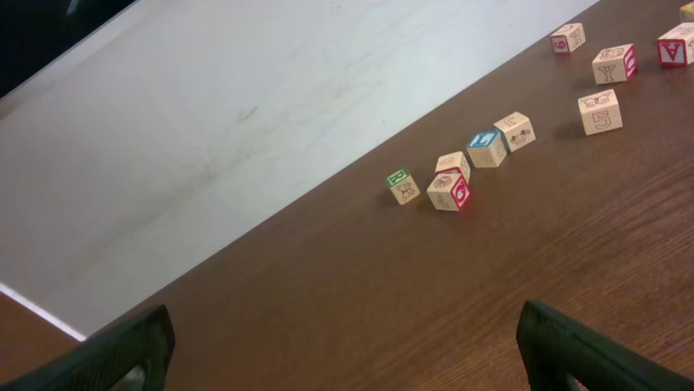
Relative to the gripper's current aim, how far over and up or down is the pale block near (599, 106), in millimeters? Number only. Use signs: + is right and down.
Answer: [244, -1]
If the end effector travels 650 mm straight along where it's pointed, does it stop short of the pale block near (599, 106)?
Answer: no
